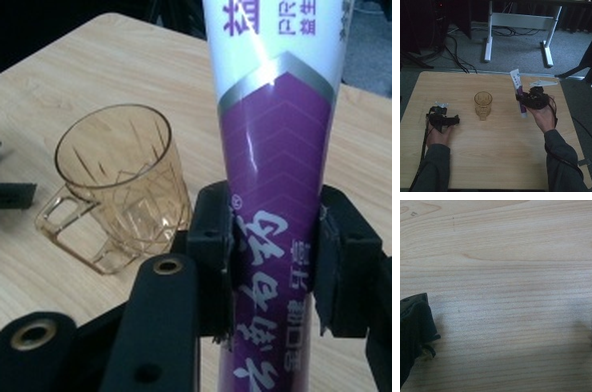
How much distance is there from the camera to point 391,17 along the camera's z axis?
1.278 meters

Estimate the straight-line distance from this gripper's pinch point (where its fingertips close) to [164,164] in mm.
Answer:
125

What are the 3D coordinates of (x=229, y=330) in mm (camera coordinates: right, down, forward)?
(8, 33, 86)

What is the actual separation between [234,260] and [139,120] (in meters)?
0.200

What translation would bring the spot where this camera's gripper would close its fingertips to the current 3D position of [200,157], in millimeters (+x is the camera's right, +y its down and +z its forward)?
(-16, -45, 246)

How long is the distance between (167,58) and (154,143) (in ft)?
0.798

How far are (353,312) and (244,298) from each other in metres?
0.027

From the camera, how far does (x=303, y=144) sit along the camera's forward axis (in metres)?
0.078

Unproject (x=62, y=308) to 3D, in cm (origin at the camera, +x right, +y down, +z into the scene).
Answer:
(-10.1, 8.6, 28.3)

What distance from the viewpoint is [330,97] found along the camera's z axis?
77 mm

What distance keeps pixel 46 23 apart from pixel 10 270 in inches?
45.26

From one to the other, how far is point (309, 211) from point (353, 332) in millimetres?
29

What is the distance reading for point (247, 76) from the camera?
7.6 centimetres

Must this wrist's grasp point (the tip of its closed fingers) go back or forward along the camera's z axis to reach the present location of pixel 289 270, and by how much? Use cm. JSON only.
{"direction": "back", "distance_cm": 2.5}

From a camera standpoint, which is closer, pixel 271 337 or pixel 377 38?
pixel 271 337

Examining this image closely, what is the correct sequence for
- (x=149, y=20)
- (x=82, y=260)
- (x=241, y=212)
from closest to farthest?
(x=241, y=212) → (x=82, y=260) → (x=149, y=20)

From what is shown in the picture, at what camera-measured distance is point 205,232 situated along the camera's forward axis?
77 millimetres

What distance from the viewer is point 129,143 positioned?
28.9 centimetres

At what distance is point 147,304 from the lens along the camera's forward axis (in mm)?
62

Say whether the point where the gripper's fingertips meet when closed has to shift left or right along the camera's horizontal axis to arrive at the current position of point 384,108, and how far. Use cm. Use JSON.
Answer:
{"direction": "right", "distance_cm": 17.8}

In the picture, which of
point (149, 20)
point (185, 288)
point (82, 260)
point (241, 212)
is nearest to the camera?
point (185, 288)

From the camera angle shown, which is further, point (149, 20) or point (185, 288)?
point (149, 20)

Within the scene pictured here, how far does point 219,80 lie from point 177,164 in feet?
0.552

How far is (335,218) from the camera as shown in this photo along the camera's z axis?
8.0cm

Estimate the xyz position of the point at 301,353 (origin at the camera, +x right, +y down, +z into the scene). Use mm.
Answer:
(28, 42, 92)

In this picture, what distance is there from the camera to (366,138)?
0.335 meters

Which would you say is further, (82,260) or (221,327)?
(82,260)
